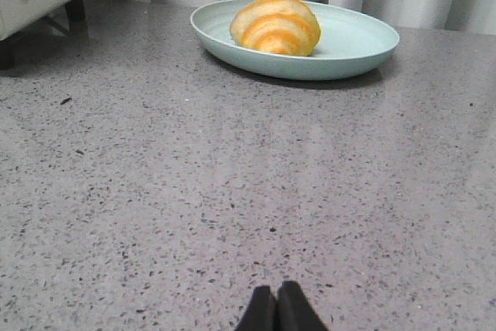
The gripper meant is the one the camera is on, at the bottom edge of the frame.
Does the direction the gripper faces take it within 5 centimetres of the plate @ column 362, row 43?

Nope

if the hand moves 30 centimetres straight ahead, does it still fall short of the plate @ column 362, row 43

Yep

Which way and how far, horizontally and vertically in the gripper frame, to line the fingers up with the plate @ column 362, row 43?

Right 9.3 centimetres / up 6.6 centimetres

